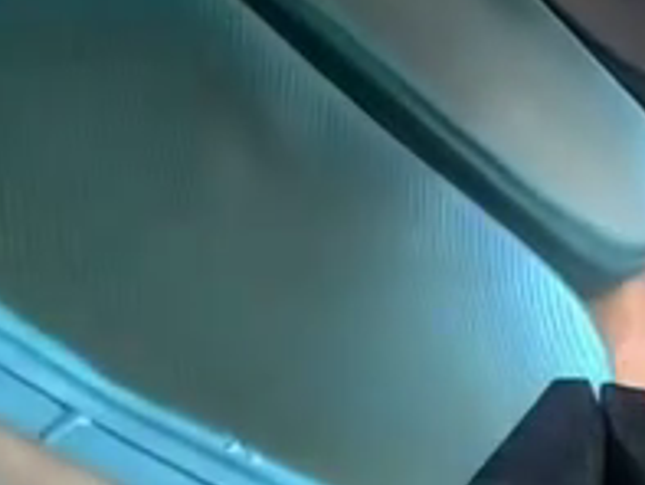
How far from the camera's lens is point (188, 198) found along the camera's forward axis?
178mm

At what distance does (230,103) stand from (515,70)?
0.309ft

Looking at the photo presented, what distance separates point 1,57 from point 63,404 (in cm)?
5.3

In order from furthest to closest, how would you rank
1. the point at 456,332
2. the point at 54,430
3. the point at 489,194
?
the point at 489,194 → the point at 456,332 → the point at 54,430

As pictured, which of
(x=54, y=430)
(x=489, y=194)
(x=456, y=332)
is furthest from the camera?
(x=489, y=194)

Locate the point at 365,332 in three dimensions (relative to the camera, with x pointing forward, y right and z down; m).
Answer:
(0.185, 0.008, 0.016)

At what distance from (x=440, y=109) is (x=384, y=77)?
15mm

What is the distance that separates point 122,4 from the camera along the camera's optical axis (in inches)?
7.48

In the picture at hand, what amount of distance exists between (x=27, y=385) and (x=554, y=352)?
0.344 ft

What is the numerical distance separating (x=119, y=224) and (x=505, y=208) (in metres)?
0.101

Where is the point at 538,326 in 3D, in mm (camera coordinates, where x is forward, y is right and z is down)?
(214, 45, 17)

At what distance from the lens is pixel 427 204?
0.701ft

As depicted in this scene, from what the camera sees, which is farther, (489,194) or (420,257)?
(489,194)

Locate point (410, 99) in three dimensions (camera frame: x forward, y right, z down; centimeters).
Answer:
(23.1, 2.0, -3.1)

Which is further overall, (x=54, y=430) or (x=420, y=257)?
(x=420, y=257)

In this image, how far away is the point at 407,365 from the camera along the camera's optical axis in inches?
7.36

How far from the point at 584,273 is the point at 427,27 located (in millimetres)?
69

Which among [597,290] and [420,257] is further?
[597,290]

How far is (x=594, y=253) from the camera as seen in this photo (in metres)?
0.246

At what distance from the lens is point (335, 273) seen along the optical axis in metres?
0.189

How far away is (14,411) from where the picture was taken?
159 millimetres

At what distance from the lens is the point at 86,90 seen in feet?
0.579

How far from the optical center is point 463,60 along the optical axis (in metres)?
0.249
